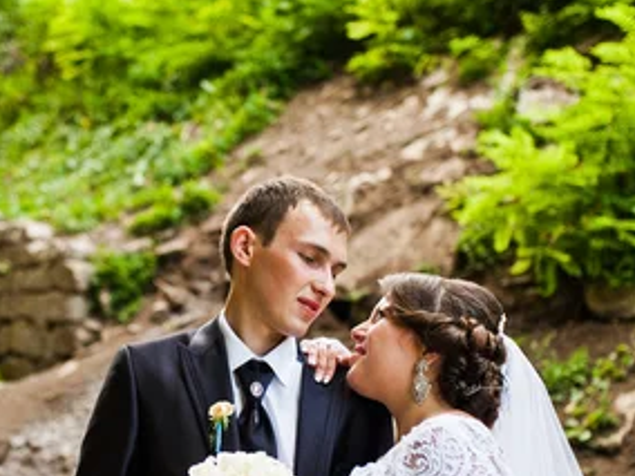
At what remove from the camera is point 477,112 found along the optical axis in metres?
6.92

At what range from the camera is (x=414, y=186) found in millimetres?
6905

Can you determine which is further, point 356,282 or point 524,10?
point 524,10

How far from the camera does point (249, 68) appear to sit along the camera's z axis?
30.5 feet

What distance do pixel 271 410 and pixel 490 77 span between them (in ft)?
17.7

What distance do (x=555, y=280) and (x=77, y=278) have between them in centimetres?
387

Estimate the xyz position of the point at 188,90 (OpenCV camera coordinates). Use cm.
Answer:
(-119, -136, 1002)

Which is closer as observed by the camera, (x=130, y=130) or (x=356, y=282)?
(x=356, y=282)

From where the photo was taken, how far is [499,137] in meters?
5.68

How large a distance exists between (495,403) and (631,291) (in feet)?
11.0

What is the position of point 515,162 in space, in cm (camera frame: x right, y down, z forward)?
(98, -38, 564)

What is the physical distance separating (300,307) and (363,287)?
406 centimetres

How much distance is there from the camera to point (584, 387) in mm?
5238

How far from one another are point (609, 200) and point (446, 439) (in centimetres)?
357

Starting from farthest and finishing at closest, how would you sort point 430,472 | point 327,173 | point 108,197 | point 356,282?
1. point 108,197
2. point 327,173
3. point 356,282
4. point 430,472

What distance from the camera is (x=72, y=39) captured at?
10586mm

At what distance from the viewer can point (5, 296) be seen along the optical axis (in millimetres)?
8607

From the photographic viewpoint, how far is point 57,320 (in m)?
8.15

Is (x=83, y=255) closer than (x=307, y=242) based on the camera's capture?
No

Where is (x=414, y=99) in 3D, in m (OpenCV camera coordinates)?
(0.67, -0.98, 7.86)

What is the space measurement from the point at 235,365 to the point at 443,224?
4204 millimetres

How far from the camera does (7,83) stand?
39.0ft

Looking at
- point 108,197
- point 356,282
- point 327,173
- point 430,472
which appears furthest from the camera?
point 108,197
